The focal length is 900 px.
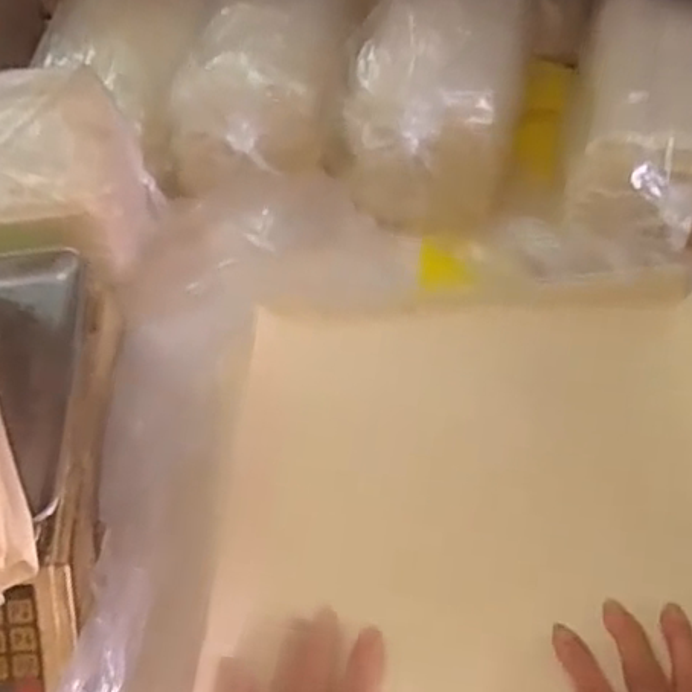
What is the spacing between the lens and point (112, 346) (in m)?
0.652

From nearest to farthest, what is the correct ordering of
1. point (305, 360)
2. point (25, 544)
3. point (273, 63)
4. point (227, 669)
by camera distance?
point (25, 544), point (227, 669), point (305, 360), point (273, 63)

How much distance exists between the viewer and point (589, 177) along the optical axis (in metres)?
0.713

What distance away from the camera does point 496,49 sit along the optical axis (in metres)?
0.772

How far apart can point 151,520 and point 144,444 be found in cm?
6.0

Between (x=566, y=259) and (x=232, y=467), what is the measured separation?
11.98 inches

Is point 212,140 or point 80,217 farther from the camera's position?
point 212,140

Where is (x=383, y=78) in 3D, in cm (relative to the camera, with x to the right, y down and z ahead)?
(2.9, -21.5, 74.8)

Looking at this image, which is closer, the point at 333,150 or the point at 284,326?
the point at 284,326

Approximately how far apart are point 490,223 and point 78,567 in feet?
1.521

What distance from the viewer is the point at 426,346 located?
2.254 ft

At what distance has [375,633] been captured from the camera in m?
0.531

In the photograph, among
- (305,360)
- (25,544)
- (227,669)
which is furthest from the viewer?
(305,360)

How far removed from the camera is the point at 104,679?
49.2 centimetres

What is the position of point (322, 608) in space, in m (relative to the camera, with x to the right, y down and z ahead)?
(-0.015, 0.162, 0.542)

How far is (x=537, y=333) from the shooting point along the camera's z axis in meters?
0.683

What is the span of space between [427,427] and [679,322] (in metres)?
0.199

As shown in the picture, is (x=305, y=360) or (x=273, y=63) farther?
(x=273, y=63)

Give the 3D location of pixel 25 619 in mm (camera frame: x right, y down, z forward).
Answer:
(-184, 157, 498)

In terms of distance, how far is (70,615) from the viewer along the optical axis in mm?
502

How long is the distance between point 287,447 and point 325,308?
13.6 cm

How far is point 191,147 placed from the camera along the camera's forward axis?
31.23 inches

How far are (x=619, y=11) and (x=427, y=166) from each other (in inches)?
8.74
